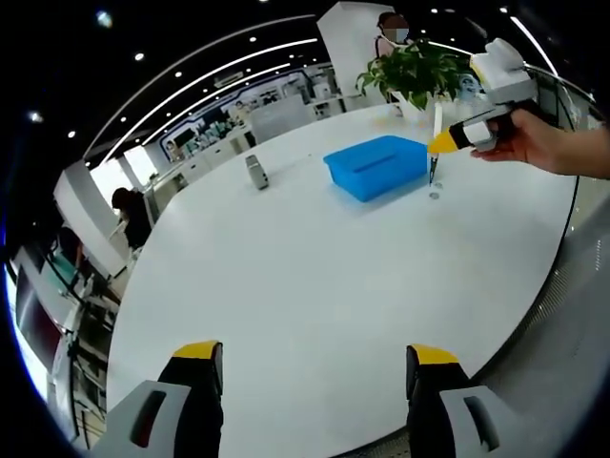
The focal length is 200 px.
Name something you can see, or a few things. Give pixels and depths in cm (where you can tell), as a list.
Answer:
- potted plant (414,72)
- washer (434,196): 27.1 cm
- tweezers (434,166): 23.1 cm
- container (376,164)

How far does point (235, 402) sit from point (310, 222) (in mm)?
265

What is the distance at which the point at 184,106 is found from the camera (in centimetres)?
353.1

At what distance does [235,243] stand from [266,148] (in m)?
0.630

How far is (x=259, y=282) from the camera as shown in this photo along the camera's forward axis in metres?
0.257

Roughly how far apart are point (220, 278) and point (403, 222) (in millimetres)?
282

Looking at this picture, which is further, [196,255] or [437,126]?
[196,255]

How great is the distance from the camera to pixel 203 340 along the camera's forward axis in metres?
0.214

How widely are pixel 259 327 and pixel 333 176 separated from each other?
0.932 ft

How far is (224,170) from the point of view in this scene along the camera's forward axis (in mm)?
780

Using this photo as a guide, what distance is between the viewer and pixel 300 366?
16.6cm

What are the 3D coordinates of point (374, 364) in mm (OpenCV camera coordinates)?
(50, 101, 150)

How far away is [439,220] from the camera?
23.5 cm

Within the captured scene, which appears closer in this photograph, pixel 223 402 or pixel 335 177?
pixel 223 402

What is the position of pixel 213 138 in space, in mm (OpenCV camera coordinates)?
(-2732, -2883, 4269)

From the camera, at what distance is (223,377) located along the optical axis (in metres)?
0.173

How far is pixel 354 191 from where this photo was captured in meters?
0.311

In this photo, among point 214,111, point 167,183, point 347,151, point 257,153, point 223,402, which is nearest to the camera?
point 223,402
